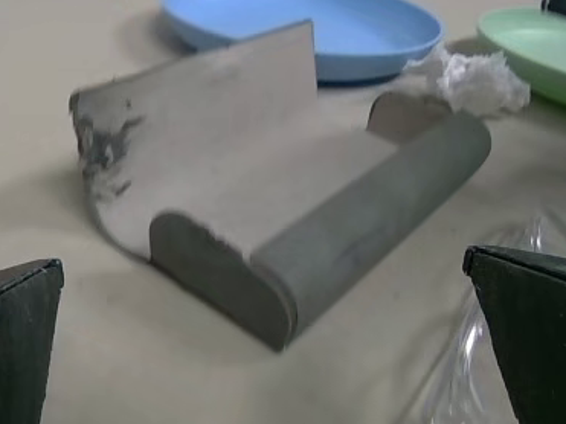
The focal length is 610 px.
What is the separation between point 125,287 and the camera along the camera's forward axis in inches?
7.27

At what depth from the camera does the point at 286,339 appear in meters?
0.162

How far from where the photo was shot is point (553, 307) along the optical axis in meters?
0.085

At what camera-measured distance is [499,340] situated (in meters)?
0.100

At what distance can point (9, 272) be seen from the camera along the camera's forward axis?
89 mm

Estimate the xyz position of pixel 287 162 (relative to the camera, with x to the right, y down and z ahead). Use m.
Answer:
(0.001, -0.021, 0.258)

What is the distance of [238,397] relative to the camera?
15.8cm

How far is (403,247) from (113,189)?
0.339 feet

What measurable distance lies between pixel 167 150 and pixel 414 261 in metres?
0.095

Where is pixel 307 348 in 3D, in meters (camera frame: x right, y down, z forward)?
(0.007, 0.039, 0.175)

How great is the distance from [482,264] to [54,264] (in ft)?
0.239

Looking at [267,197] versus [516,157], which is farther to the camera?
[516,157]

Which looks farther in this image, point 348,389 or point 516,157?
point 516,157

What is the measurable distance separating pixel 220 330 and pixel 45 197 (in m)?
0.092

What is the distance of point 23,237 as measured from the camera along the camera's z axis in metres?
0.196

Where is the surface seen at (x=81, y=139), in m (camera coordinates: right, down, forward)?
(-0.061, -0.022, 0.178)

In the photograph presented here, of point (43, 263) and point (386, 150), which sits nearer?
point (43, 263)

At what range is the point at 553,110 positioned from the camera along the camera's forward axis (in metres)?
0.353

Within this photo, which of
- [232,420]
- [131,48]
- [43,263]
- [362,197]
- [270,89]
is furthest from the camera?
[131,48]

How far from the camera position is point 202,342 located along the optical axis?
0.171 m

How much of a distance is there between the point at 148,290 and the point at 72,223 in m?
0.044

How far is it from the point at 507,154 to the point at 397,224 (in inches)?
4.98

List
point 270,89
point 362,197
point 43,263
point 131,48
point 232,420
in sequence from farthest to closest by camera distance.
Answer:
point 131,48
point 270,89
point 362,197
point 232,420
point 43,263
